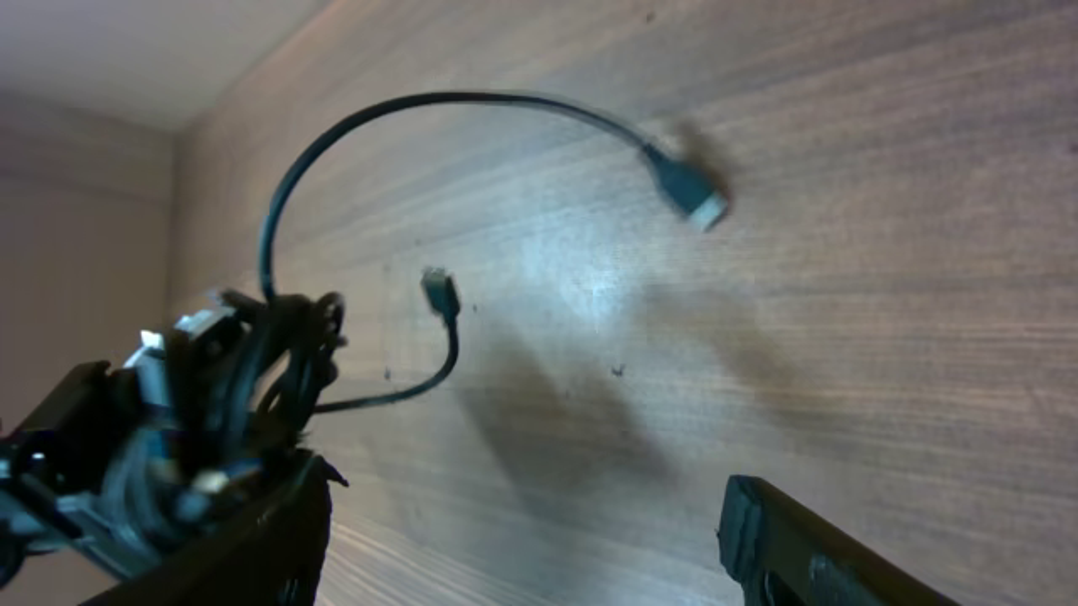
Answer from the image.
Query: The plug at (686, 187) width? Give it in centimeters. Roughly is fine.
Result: 2
